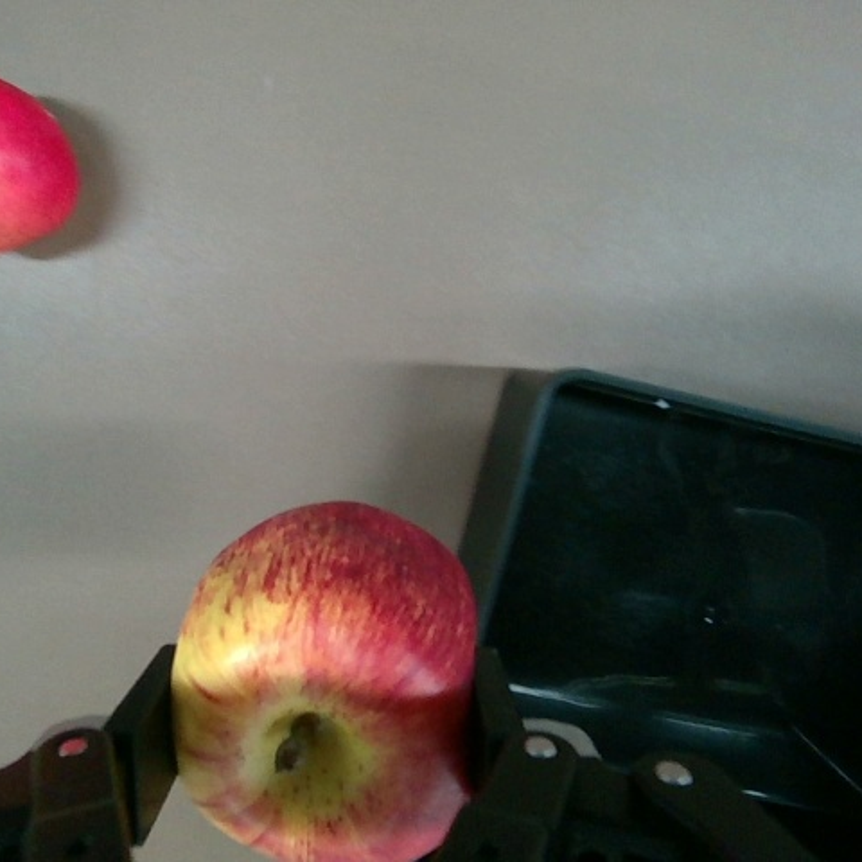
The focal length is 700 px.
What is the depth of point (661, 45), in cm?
33.8
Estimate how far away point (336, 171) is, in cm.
34.6
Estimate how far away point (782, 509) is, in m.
0.383
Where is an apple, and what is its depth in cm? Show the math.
Pixel: (325, 656)
Opposite edges: (173, 681), (471, 681)
Size in pixels = 471 - 173 = 298 px
Real size ≈ 5.8 cm
Distance from the camera = focal length * real size / size in pixels = 700 * 5.8 / 298 = 13.6 cm
